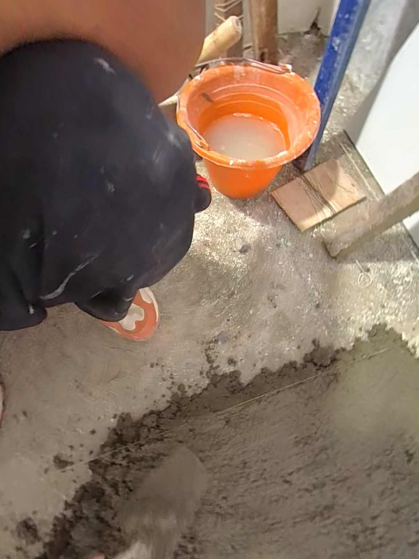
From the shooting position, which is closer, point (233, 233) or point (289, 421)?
point (289, 421)

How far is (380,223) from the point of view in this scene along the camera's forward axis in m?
0.436

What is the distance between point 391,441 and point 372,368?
0.373 feet

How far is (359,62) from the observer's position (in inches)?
24.35

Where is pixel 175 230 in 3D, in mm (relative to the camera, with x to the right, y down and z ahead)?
(-18, -26, 129)

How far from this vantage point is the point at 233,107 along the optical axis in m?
0.542

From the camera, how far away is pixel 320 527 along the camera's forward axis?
1.231ft

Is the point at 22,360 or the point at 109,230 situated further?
the point at 22,360

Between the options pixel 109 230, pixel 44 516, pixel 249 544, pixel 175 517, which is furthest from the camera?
pixel 44 516

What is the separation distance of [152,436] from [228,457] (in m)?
0.134

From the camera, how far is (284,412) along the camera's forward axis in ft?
1.379

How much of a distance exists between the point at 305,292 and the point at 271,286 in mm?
74

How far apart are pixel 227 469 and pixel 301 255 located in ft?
1.405

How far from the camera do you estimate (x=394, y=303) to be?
1.670ft

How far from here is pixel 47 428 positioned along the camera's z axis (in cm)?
46.1

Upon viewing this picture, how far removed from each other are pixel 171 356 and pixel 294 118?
533mm

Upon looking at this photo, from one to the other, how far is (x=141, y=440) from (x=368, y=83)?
3.103 ft

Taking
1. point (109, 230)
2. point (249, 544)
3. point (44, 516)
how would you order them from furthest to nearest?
point (44, 516) > point (249, 544) > point (109, 230)

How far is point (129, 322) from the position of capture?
0.454m

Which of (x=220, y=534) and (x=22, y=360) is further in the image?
(x=22, y=360)

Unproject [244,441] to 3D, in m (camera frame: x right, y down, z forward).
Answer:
(0.059, 0.275, 0.412)

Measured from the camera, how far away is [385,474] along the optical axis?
392 millimetres

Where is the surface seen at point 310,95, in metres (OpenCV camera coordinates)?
(0.186, -0.340, 0.449)
